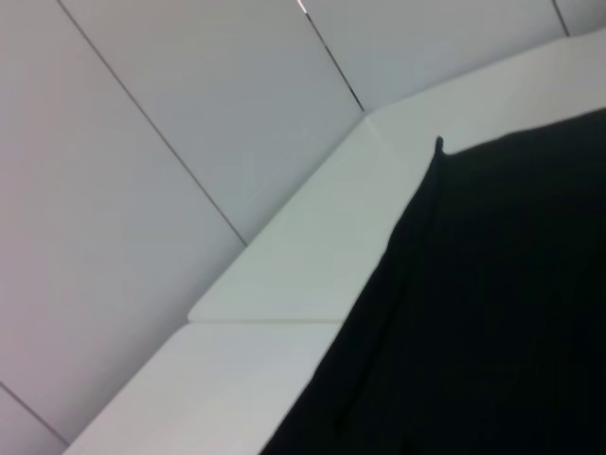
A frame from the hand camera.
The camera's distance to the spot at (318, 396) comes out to 497 mm.
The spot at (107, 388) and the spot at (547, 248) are 635 mm apart.
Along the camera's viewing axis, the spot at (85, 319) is 814 mm out.
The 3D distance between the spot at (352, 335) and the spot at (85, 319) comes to 448 mm.
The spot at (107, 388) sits 832 mm from the camera.
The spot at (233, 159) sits 968 mm from the camera.
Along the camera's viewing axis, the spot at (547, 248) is 488 mm out.
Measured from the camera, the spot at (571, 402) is 355 mm away.
